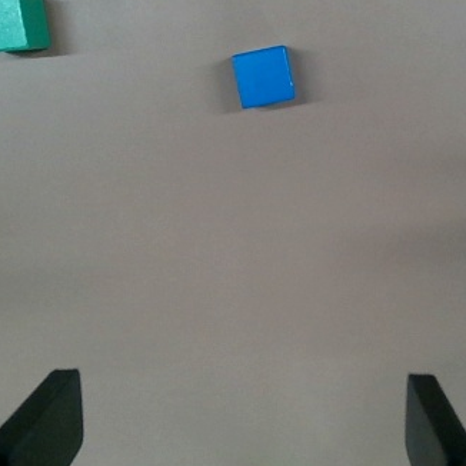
my fingertips and the blue block at (262,69), less than 20 cm apart?
Answer: No
